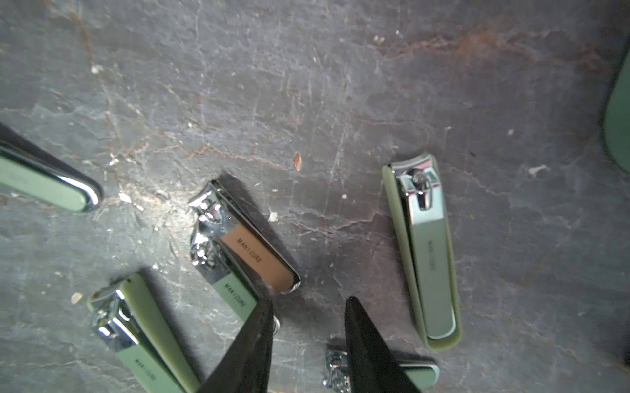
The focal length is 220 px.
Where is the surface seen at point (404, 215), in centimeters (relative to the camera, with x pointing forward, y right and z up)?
(8.7, 3.7, -0.9)

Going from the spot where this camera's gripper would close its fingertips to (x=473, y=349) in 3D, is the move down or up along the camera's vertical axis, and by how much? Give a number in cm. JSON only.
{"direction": "down", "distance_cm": 2.3}

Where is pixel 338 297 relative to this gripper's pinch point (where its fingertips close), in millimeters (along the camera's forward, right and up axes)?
(9, 13, 4)

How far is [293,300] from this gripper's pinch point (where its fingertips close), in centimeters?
1.3

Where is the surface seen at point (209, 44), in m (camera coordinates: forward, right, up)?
(0.086, -0.039, 0.053)

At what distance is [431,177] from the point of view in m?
0.082

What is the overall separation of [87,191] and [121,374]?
8.8 cm

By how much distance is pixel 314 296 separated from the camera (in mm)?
104

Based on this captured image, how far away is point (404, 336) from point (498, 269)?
0.173 ft

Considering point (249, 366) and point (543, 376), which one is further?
point (543, 376)

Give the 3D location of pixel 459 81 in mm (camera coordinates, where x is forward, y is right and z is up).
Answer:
(88, 60, 41)

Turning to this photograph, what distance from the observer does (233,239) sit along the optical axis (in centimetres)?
8.9

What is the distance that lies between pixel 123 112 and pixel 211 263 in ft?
0.222

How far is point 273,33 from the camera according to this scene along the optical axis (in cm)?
8.5

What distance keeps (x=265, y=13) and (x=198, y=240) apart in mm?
88

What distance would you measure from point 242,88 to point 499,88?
0.103 metres

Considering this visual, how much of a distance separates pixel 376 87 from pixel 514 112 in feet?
0.190

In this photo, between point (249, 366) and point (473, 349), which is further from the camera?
point (473, 349)

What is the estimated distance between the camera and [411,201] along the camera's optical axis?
8.2 centimetres

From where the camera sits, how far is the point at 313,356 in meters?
0.110

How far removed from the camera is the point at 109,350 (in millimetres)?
109

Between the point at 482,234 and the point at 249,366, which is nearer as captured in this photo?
the point at 249,366

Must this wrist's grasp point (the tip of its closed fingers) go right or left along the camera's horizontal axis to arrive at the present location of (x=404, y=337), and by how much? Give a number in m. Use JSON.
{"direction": "right", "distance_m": 0.046}

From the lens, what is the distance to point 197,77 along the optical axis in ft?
0.288

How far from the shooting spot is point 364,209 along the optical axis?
0.318ft
